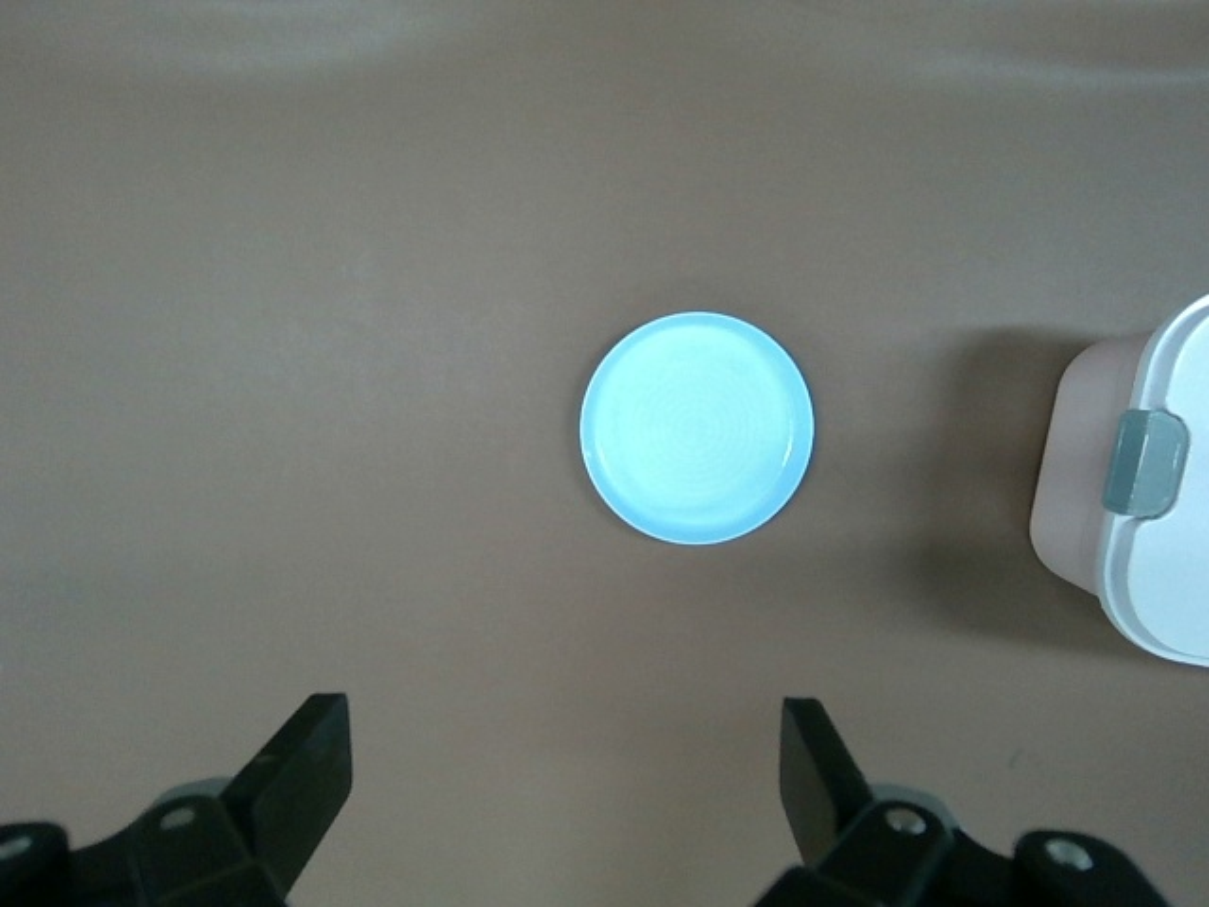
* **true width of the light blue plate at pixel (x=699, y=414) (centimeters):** 18.7
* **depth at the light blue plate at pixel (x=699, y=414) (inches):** 23.6
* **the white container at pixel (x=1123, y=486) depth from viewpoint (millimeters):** 448
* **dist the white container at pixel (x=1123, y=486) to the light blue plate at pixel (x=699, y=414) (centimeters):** 29.1
